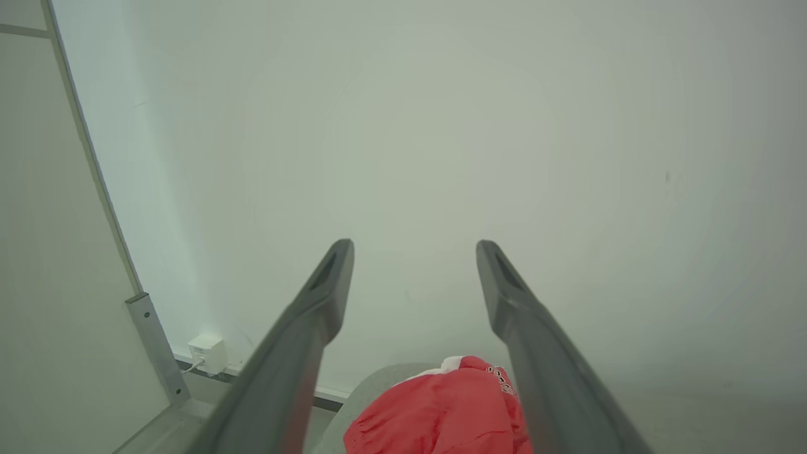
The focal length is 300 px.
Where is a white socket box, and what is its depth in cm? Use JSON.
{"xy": [207, 354], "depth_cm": 77.1}
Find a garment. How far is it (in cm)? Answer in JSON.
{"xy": [441, 409], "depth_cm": 27.8}
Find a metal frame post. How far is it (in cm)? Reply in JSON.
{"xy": [154, 347], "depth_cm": 67.5}
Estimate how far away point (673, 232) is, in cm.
41.7
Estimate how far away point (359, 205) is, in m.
0.558
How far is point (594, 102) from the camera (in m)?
0.409
